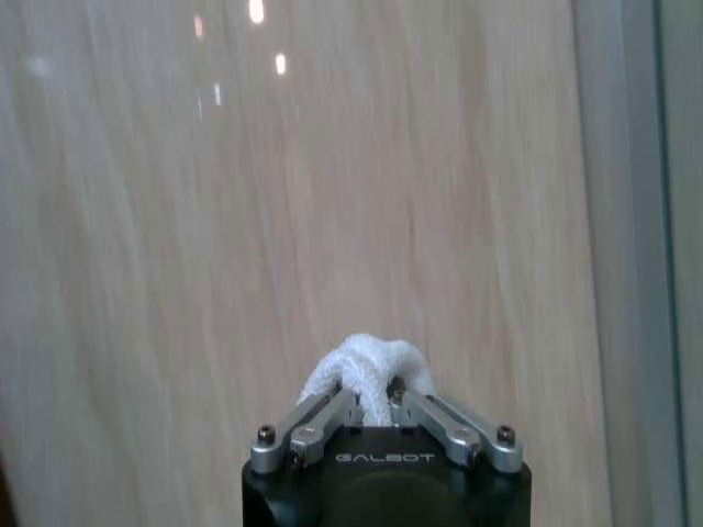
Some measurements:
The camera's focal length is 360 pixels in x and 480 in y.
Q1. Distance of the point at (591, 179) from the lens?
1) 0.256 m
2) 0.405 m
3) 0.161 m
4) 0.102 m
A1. 1) 0.256 m

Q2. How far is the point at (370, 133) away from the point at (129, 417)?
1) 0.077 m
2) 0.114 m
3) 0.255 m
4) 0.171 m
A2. 3) 0.255 m

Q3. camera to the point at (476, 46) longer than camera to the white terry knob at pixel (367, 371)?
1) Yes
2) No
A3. 1) Yes

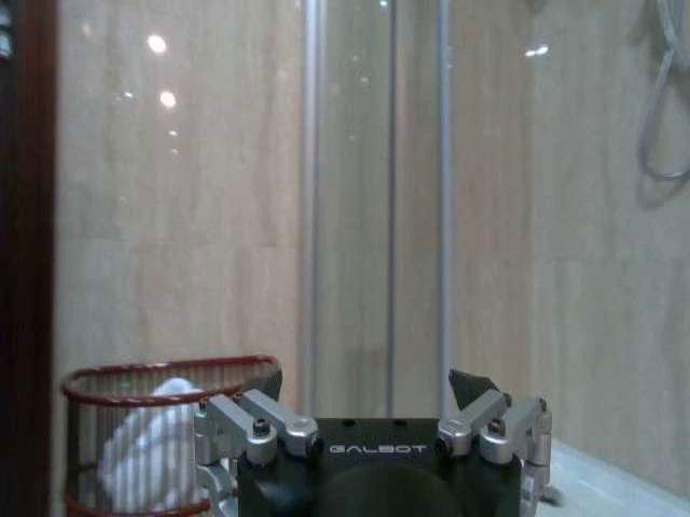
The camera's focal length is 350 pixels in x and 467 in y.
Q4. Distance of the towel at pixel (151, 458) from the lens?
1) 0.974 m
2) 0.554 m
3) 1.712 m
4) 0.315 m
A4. 2) 0.554 m

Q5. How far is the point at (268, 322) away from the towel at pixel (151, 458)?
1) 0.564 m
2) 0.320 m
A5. 2) 0.320 m

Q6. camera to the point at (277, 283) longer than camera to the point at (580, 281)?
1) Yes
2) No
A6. 2) No

